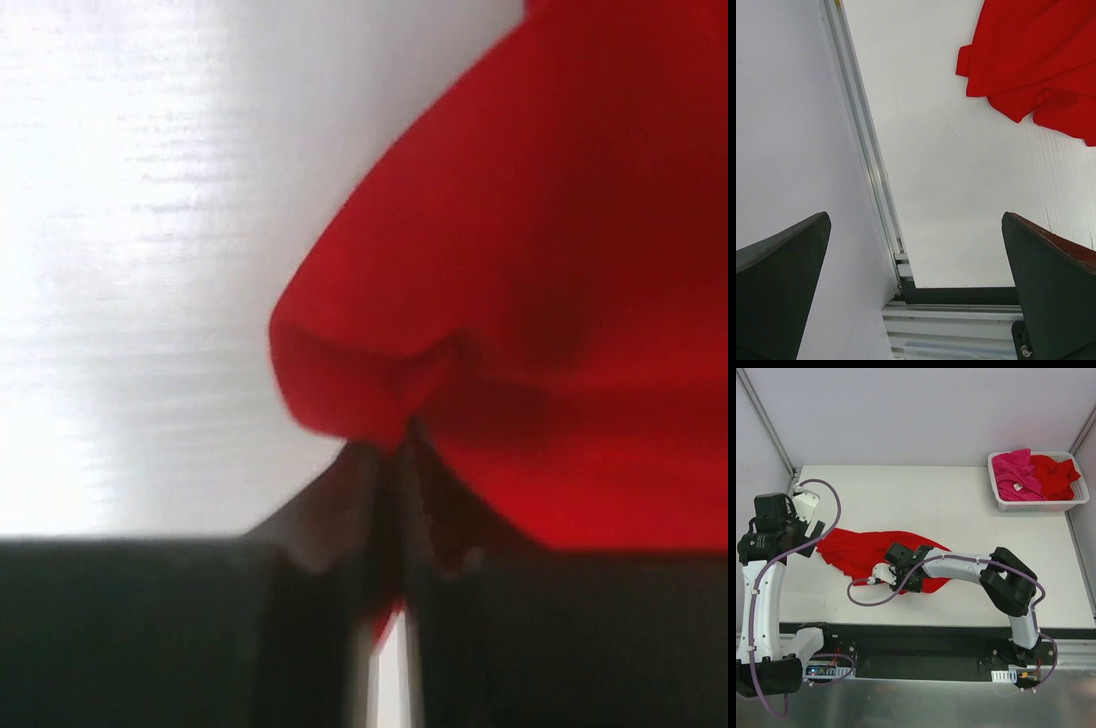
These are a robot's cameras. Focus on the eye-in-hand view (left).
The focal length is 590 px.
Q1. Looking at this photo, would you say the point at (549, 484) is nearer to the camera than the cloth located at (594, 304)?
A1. no

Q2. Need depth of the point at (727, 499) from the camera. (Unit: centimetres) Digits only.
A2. 14.9

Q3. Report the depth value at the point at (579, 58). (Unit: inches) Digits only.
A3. 3.9

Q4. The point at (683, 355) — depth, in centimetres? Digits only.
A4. 13.0

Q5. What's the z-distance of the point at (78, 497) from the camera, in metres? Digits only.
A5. 0.154

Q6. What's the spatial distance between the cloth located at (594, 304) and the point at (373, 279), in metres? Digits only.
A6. 0.048

